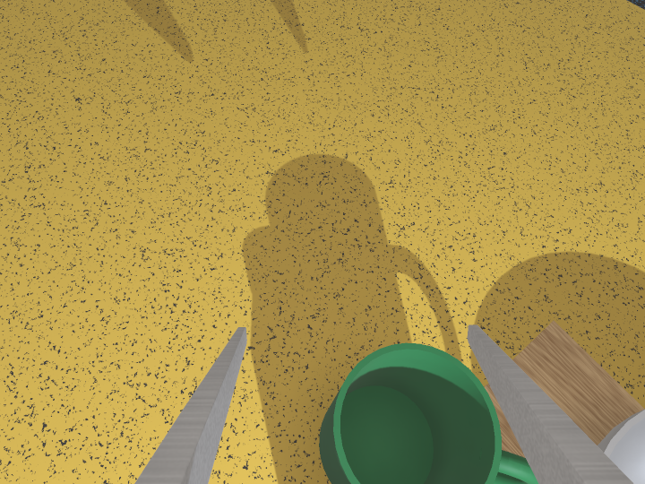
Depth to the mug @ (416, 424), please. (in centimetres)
Maybe 28.5 cm.
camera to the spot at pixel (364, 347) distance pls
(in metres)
The spot at pixel (364, 347) sits about 0.310 m away.
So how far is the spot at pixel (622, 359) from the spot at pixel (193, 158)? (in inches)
Around 14.4 in, point to point.
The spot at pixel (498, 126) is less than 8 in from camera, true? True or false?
False
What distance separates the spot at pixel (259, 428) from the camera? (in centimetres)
Its depth is about 28.1 cm.
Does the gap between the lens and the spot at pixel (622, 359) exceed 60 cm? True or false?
False
